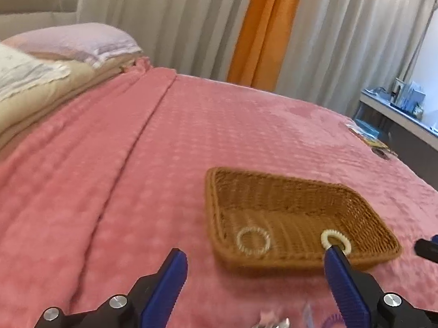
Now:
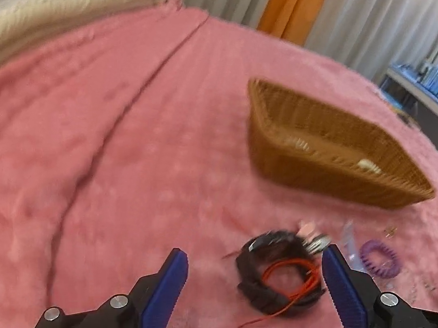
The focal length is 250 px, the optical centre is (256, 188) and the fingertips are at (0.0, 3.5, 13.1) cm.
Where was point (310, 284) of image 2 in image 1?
out of view
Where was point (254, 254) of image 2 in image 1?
out of view
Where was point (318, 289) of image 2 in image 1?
out of view
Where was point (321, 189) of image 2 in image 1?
[283, 274]
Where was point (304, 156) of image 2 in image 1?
[257, 263]
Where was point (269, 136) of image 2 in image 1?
[222, 248]
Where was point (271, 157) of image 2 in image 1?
[229, 261]
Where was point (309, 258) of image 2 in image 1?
out of view
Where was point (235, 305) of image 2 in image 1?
out of view
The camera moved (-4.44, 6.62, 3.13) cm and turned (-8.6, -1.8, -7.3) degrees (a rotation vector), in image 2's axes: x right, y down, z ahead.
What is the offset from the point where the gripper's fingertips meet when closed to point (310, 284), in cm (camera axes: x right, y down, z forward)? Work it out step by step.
Same point in image 1: out of view, so can't triangulate
Depth by eye ≈ 17.8 cm
Right of the camera ≈ 4.2 cm
Down from the camera ≈ 7.3 cm
From the fingertips = (right, down, depth) - fingertips = (4.2, 7.3, 17.8) - (0.0, 3.5, 13.1) = (4.2, 3.8, 4.7) cm
If I closed now, would that point be between the fingertips? no
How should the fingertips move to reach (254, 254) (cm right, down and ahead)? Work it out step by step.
Same point in image 1: out of view, so can't triangulate
Depth by eye ≈ 17.5 cm
Right of the camera ≈ -0.1 cm
Down from the camera ≈ 4.8 cm
From the fingertips = (right, down, depth) - fingertips = (-0.1, 4.8, 17.5) - (0.0, 3.5, 13.1) = (-0.1, 1.3, 4.4) cm
If I closed now, would that point be between the fingertips? no
